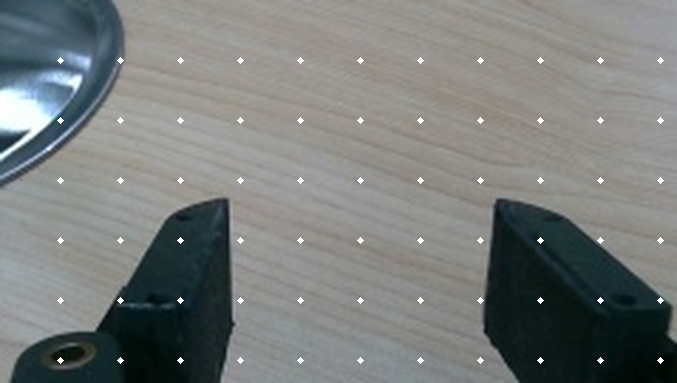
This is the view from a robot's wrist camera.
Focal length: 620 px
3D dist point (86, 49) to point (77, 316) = 10.8cm
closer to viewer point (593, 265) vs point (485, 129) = point (593, 265)
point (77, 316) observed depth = 16.6cm
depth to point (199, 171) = 19.9cm
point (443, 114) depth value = 21.9cm
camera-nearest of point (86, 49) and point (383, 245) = point (383, 245)
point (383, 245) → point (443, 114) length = 6.0cm
